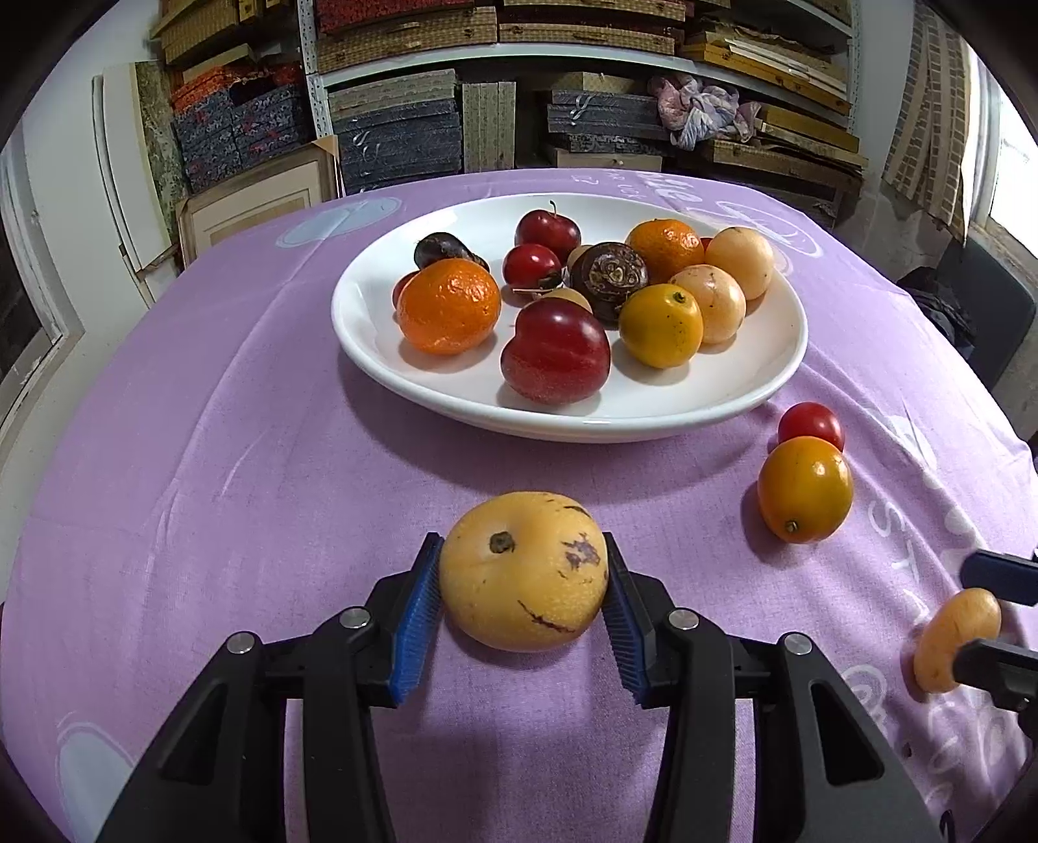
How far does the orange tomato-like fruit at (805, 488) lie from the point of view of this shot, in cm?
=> 10.6
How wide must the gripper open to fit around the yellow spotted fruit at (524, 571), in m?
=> 0.043
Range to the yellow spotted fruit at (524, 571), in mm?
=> 88
